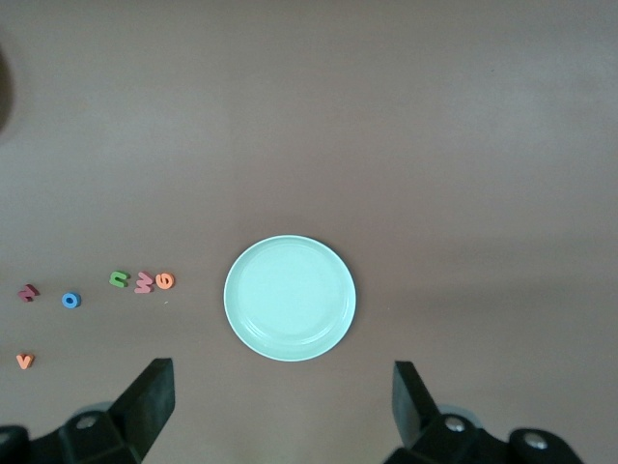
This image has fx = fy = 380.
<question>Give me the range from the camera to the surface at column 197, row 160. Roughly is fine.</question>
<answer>555 mm</answer>
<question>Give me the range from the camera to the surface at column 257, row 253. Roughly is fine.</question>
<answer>565 mm</answer>
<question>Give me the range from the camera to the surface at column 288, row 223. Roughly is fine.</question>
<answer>566 mm</answer>
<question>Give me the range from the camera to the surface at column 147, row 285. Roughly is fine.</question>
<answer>587 mm</answer>
